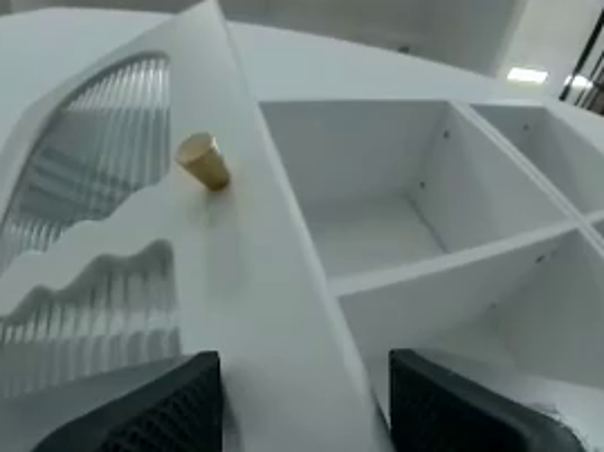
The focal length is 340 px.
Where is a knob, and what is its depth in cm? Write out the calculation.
Pixel: (203, 163)
Endpoints: (185, 140), (228, 183)
Size in pixels = √((228 − 185)² + (183 − 140)²) = 61 px
Real size ≈ 2.3 cm
Distance = focal length × real size / size in pixels = 340 × 2.3 / 61 = 12.8 cm
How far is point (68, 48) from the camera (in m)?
1.156
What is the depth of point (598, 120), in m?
1.341
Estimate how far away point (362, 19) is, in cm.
435.8
